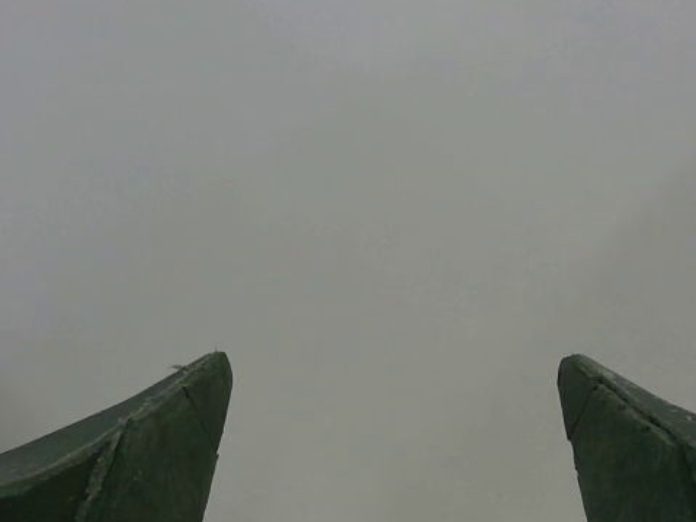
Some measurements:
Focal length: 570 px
> I'm trying to tell which is farther from the camera, the spot at pixel x=674, y=7 or the spot at pixel x=89, y=23.
The spot at pixel x=674, y=7.
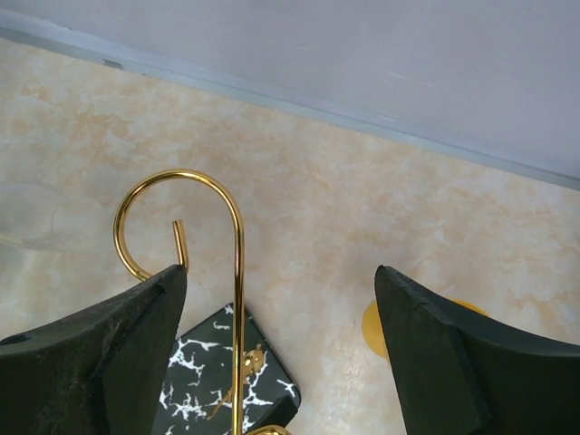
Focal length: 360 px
> I'm trying to tell which is farther from the camera, the spot at pixel x=315, y=422 or the spot at pixel x=526, y=53.
The spot at pixel x=315, y=422.
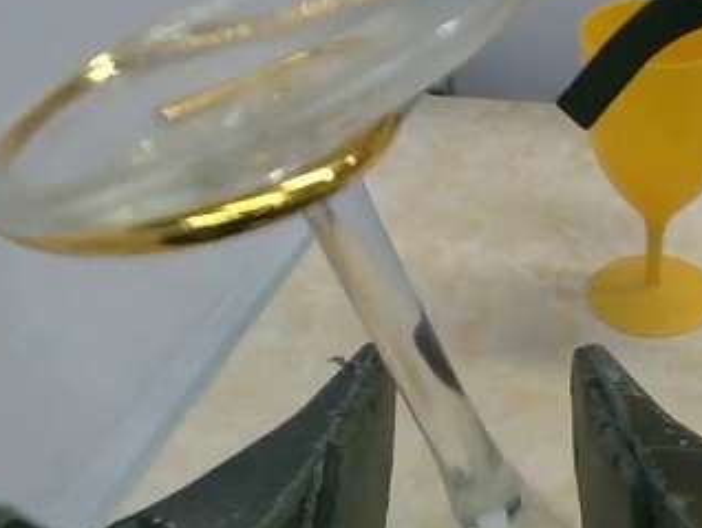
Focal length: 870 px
> I'm trying to tell which is farther from the camera, the spot at pixel x=621, y=171 or the spot at pixel x=599, y=385.
The spot at pixel x=621, y=171.
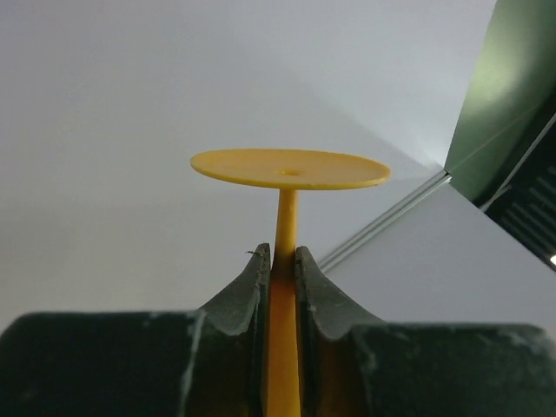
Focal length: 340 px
> I'm trying to tell which is farther from the camera, the spot at pixel x=12, y=245 or the spot at pixel x=385, y=50.
The spot at pixel x=385, y=50.
